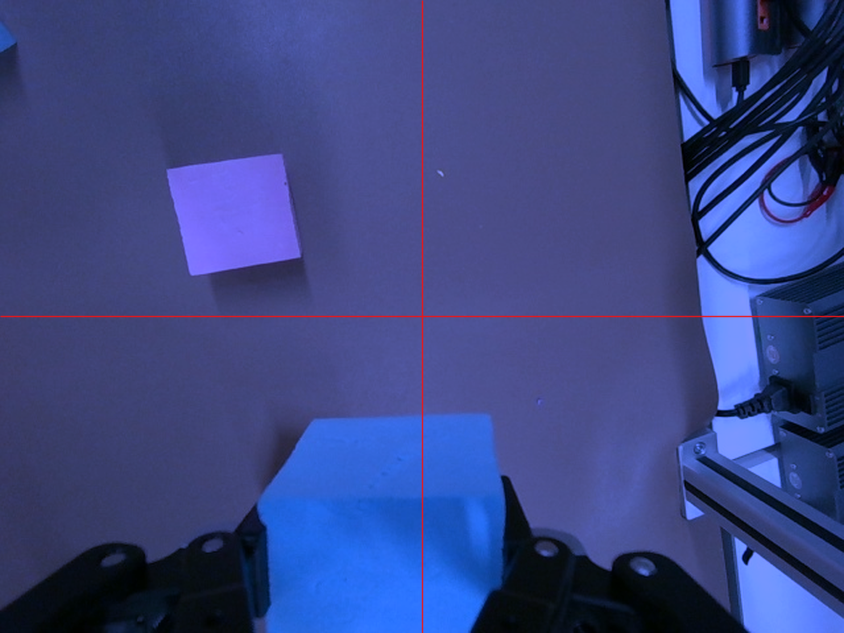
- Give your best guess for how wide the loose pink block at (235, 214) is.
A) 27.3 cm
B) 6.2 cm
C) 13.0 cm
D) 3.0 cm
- B)
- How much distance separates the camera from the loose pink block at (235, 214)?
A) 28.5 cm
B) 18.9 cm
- A)
